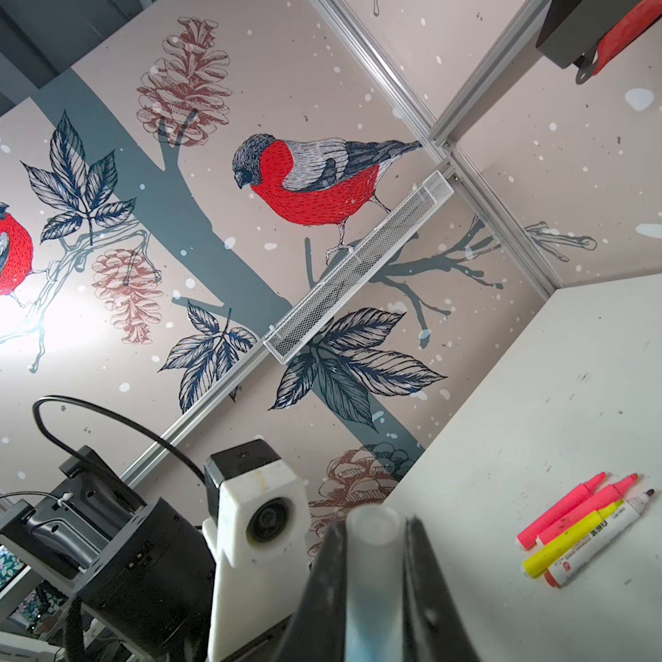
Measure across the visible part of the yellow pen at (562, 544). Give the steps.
Real span ≈ 12.0 cm
Edge pixels: (525, 573), (621, 500)
Apparent span = √((621 − 525)² + (573 − 500)²) = 121 px
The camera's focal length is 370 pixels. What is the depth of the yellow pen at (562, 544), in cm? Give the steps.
Distance from the camera = focal length × real span / apparent span = 370 × 12.0 / 121 = 36.7 cm
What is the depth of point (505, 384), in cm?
70.0
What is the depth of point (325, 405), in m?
0.763
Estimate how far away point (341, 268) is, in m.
0.715
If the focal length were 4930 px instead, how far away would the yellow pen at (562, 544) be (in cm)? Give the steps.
Distance from the camera = focal length × real span / apparent span = 4930 × 12.0 / 121 = 488.9 cm
